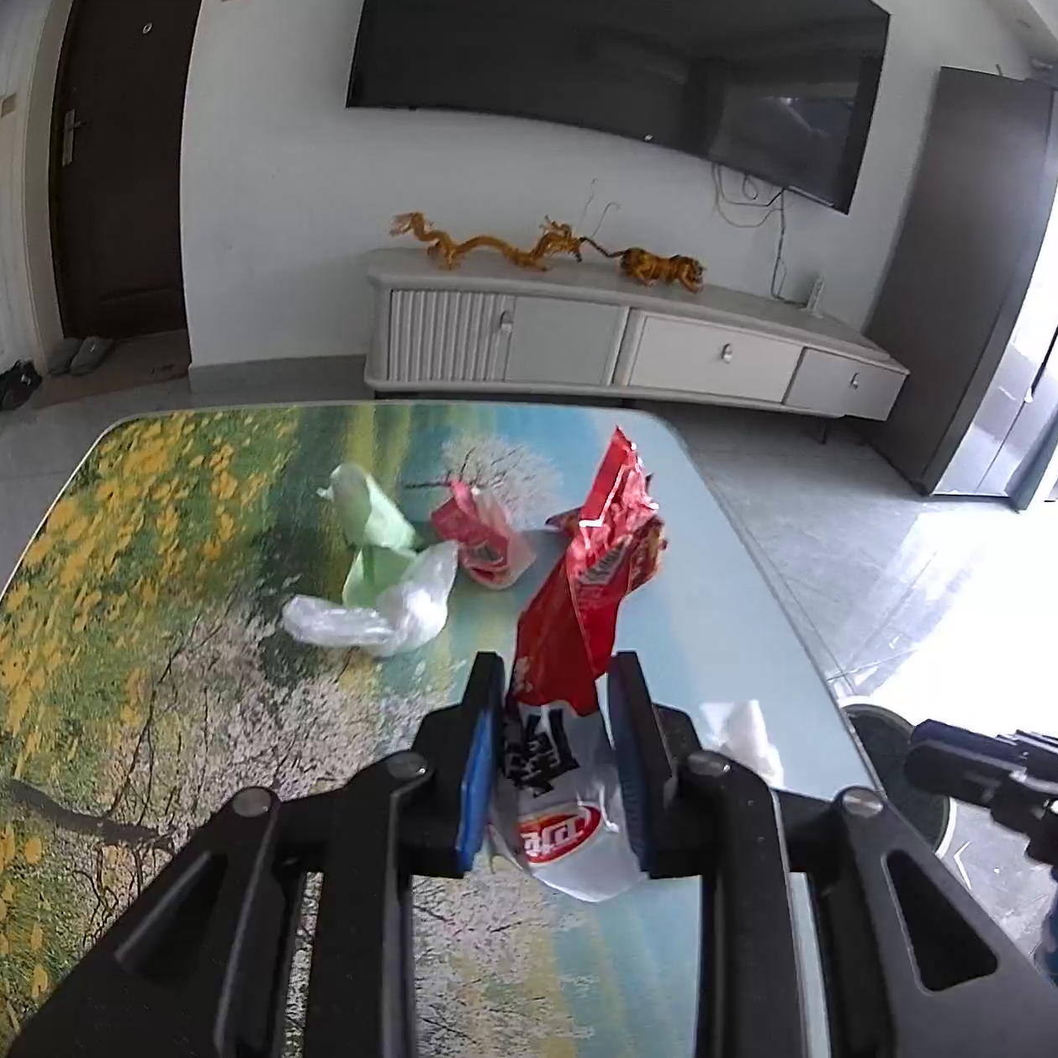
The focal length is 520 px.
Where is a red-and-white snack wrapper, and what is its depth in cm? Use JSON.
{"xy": [496, 554], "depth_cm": 30.9}
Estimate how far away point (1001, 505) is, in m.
1.787
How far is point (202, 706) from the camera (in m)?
0.212
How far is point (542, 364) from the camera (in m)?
1.254
